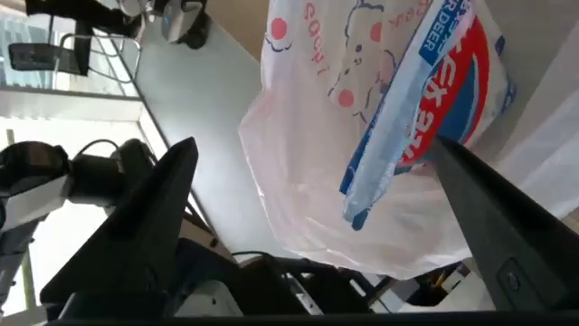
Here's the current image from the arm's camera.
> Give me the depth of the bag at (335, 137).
~23.8 centimeters.
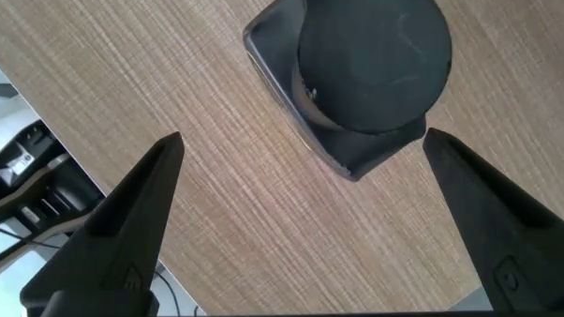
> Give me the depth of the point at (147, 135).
~18.8 centimeters.
